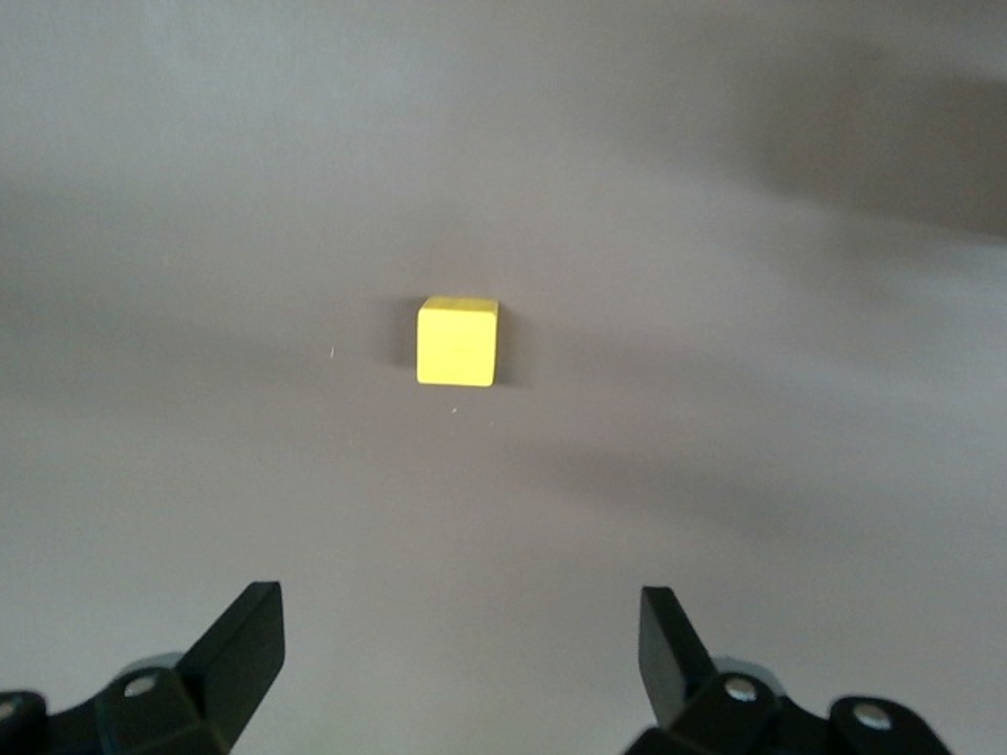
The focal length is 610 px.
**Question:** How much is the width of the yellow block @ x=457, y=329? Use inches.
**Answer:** Close to 1.9 in.

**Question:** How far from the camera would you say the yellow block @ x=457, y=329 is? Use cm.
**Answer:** About 38.3 cm from the camera.

